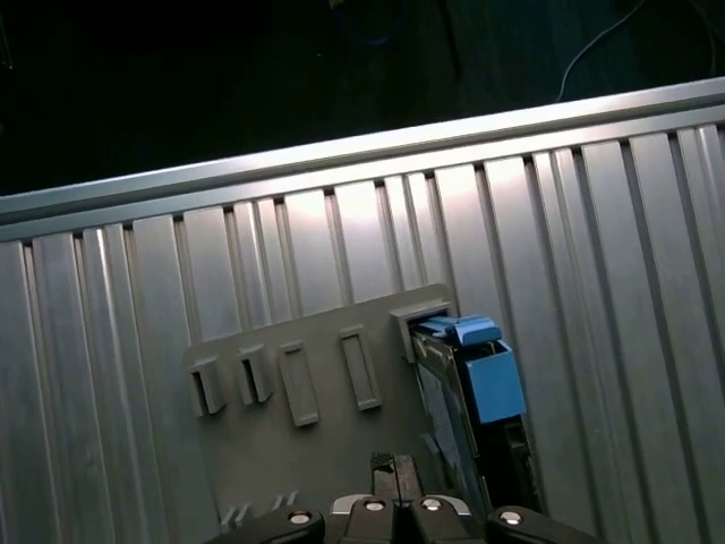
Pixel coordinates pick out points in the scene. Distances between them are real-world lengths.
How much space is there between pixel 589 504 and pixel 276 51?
1.197 meters

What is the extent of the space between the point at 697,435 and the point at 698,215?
17.1 centimetres

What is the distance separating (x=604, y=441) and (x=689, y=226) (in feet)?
0.599

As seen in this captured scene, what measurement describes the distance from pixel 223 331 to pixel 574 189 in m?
0.294

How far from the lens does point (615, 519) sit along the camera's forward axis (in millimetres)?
339

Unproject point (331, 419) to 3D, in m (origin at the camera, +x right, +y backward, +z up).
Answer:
(-0.024, -0.331, -0.105)

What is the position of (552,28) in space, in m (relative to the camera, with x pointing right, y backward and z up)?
(0.504, -1.183, 0.663)

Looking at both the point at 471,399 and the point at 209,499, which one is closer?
the point at 471,399

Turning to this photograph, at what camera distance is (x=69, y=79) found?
3.779ft

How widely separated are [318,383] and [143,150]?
1.054 m

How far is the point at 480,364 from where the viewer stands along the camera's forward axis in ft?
0.610

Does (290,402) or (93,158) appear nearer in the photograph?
(290,402)

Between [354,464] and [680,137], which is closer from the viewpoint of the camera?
[354,464]

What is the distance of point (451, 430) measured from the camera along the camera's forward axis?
23.3cm

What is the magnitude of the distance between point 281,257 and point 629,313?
27.3 centimetres

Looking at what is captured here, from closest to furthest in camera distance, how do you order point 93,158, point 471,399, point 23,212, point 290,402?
point 471,399
point 290,402
point 23,212
point 93,158

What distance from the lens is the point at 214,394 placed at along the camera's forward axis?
31.6 cm

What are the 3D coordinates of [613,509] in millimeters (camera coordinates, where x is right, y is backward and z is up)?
(191, -339, -177)

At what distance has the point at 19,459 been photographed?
1.092 ft

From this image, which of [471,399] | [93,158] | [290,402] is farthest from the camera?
[93,158]

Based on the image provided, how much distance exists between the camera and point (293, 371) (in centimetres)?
32.6

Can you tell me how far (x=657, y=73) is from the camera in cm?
118.4

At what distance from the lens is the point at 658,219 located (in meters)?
0.350
